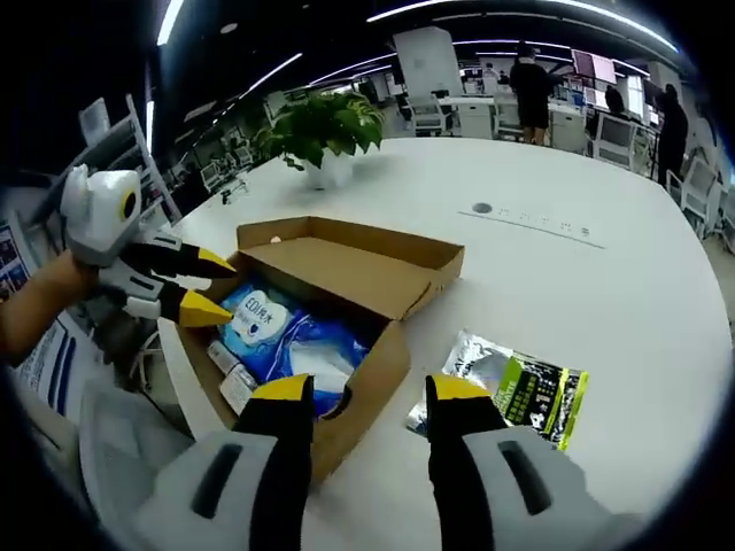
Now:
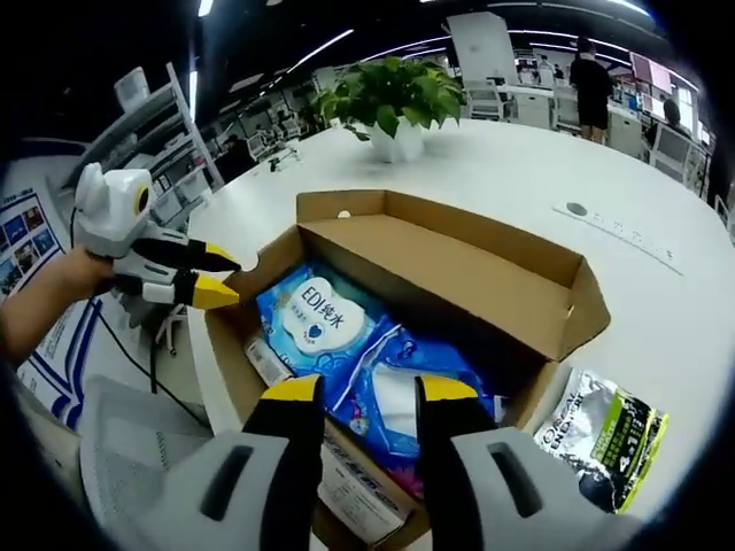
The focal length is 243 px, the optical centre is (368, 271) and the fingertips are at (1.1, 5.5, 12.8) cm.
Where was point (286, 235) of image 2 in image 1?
[231, 260]
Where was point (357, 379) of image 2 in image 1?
[281, 356]
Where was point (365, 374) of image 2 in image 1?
[285, 351]
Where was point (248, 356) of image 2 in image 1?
[209, 354]
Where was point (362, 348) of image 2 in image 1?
[282, 334]
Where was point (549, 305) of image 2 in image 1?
[418, 287]
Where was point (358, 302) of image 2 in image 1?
[283, 304]
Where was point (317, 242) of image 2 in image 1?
[255, 264]
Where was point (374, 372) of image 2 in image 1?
[291, 349]
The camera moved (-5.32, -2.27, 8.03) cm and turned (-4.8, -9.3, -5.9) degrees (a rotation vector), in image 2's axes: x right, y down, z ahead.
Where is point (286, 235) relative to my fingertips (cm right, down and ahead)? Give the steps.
In image 1: (231, 260)
Lens distortion: too large to triangulate
Depth by eye ~ 27.9 cm
Right of the camera ~ -9.9 cm
Down from the camera ~ -4.3 cm
From the fingertips = (right, down, depth) - fingertips = (-9.9, -4.3, 27.9) - (1.1, 5.5, 12.8) = (-11.0, -9.8, 15.1) cm
If I closed now, would that point be between the fingertips? no
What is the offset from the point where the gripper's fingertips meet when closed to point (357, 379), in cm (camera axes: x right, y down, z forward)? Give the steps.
In image 1: (281, 356)
Lens distortion: small
With the camera's turn undone = (281, 356) rotated by (4.8, 9.3, 5.9) degrees = (318, 324)
Parallax in y = 324 - 379 = -55 px
Pixels from centre = 324 - 271 = 53 px
Depth = (focal length * move down - pixels from centre * move ahead) / parallax = (243 * (-2.27) - 53 * 8.03) / (-55) = (-551.61 - 425.59) / (-55) = -977.2 / (-55) = 17.8 cm
Right of the camera ~ -0.8 cm
Down from the camera ~ 8.5 cm
From the fingertips = (right, down, depth) - fingertips = (-0.8, 8.5, 17.8) - (1.1, 5.5, 12.8) = (-1.9, 3.0, 5.0) cm
If I closed now, would that point be between the fingertips? no
